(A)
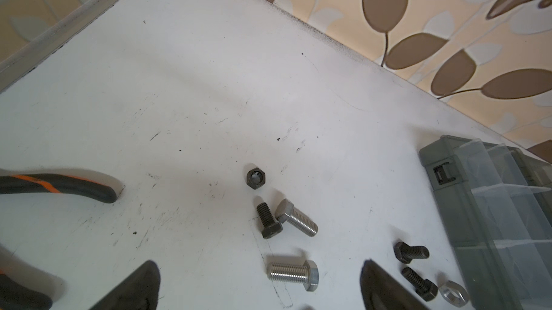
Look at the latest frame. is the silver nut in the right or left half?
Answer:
Right
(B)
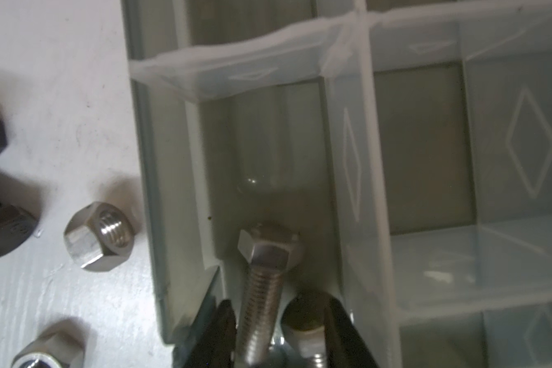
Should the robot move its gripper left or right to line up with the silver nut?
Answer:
Left
